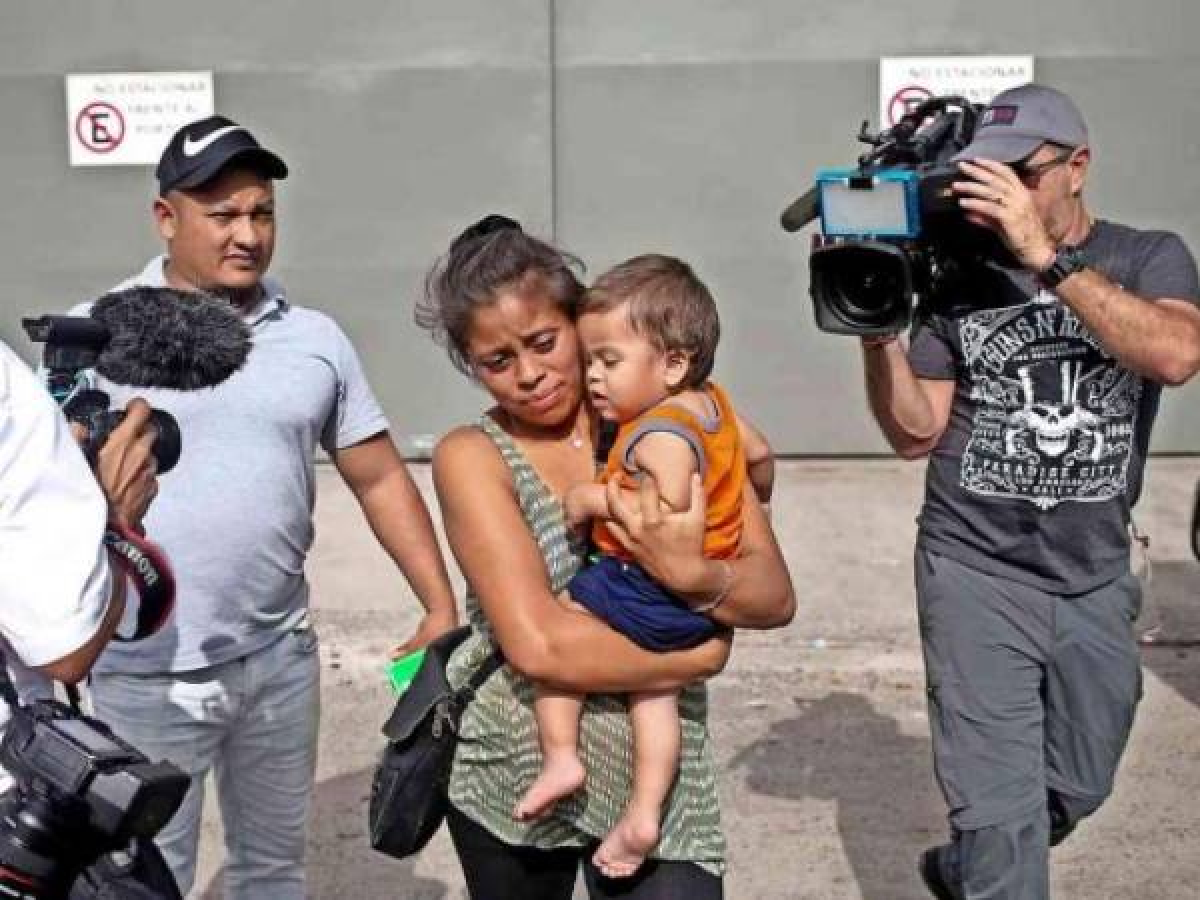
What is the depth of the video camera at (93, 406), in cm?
335.9
